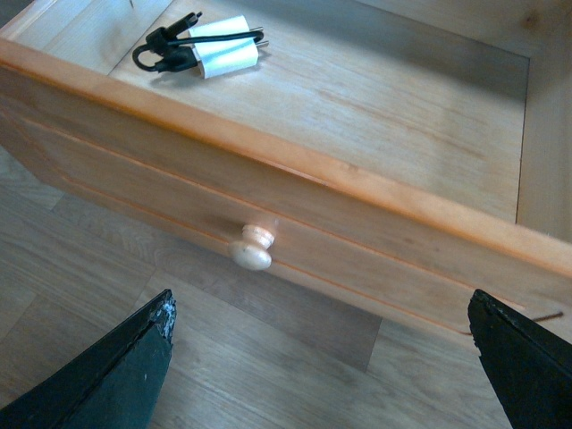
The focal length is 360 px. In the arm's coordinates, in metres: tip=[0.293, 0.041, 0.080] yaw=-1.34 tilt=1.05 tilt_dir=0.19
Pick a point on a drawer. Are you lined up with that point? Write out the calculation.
Drawer: pixel (357, 227)
Spot straight below the gripper: (265, 393)
Offset right in the image: about 0.025 m
Offset up in the image: about 0.042 m
Image right, in the arm's axes = (cos(yaw), sin(yaw)) = (cos(-1.34), sin(-1.34)) = (0.229, -0.973)
Image up, in the arm's axes = (-sin(yaw), cos(yaw)) = (0.973, 0.229)
Move = offset right * image right + offset up * image up = 0.025 * (0.229, -0.973) + 0.042 * (0.973, 0.229) = (0.047, -0.015) m
Goal = tip + move = (0.293, 0.041) + (0.047, -0.015) = (0.340, 0.026) m
Distance to move = sqrt(0.047^2 + (-0.015)^2) = 0.049 m
Lined up (within 0.02 m)? 0.049 >= 0.02, so no
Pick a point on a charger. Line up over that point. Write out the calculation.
Charger: pixel (223, 52)
Spot straight below the gripper: (265, 393)
Offset right in the image: about -0.052 m
Offset up in the image: about 0.215 m
Image right, in the arm's axes = (cos(yaw), sin(yaw)) = (cos(-1.34), sin(-1.34)) = (0.229, -0.973)
Image up, in the arm's axes = (-sin(yaw), cos(yaw)) = (0.973, 0.229)
Move = offset right * image right + offset up * image up = -0.052 * (0.229, -0.973) + 0.215 * (0.973, 0.229) = (0.197, 0.100) m
Goal = tip + move = (0.293, 0.041) + (0.197, 0.100) = (0.490, 0.141) m
Distance to move = sqrt(0.197^2 + 0.100^2) = 0.221 m
Lined up already (within 0.02 m)? 0.221 >= 0.02, so no
